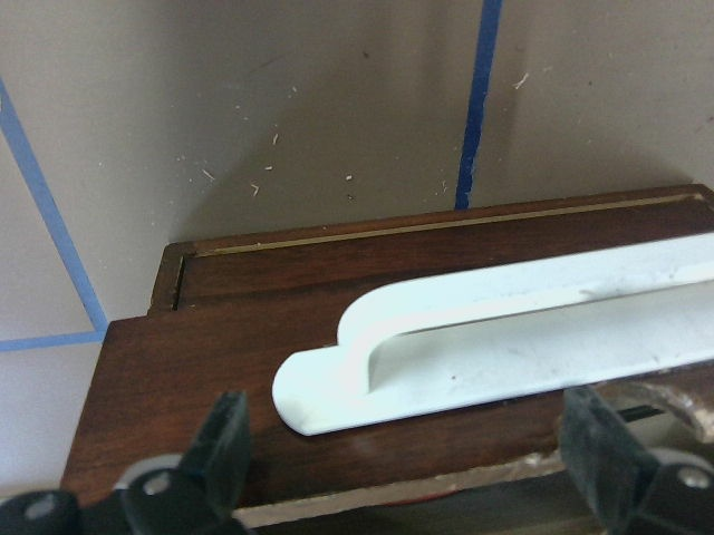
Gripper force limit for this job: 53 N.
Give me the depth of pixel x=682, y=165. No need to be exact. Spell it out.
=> Three hundred thirty-three millimetres
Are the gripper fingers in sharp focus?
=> No, the gripper fingers look blurry.
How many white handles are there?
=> There is one white handle.
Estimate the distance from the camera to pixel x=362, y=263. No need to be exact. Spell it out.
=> Two hundred ninety-two millimetres
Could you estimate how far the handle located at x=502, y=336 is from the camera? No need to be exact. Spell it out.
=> One hundred ninety-three millimetres
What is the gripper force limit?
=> The gripper force limit is 53 N.
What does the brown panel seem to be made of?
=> Dark, reddish-brown wood
